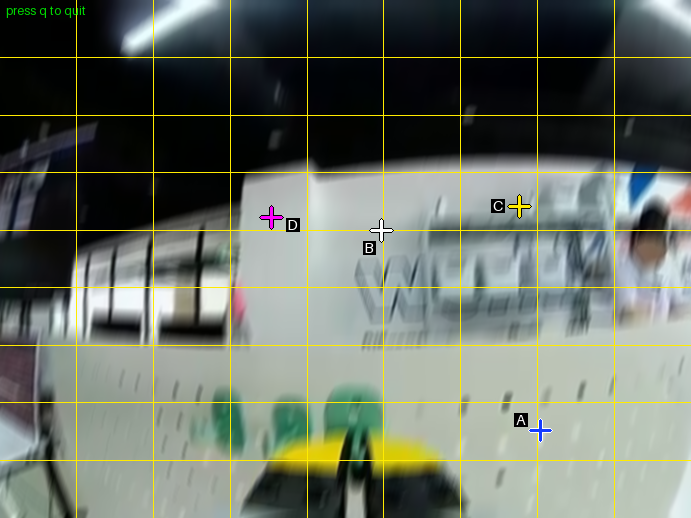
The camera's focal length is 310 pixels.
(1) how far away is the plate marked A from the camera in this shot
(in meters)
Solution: 0.14
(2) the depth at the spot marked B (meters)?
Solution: 2.77
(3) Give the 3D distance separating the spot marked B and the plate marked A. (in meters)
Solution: 2.67
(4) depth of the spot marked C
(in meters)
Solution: 2.49
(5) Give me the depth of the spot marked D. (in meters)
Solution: 2.80
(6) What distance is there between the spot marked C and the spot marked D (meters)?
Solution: 2.28
